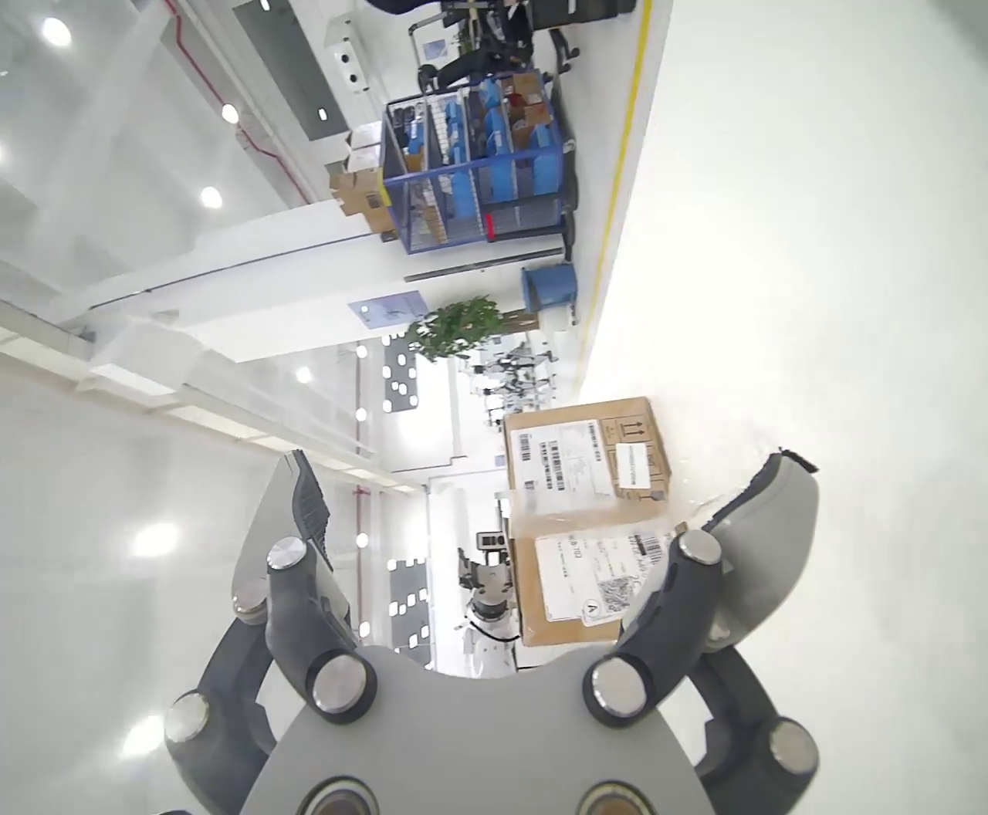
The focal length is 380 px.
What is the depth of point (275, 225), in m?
3.596
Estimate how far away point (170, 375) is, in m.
3.306
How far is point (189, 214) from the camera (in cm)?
392.0
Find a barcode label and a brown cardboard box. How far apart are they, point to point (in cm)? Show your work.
Barcode label: at (557, 459), depth ≈ 39.7 cm
Brown cardboard box: at (626, 420), depth ≈ 41.2 cm
Difference across the image ≈ 8.8 cm
Depth difference = 41.2 - 39.7 = 1.5 cm
Straight-line distance = √(difference across the image² + depth difference²) = √(8.8² + 1.5²) = 8.9 cm
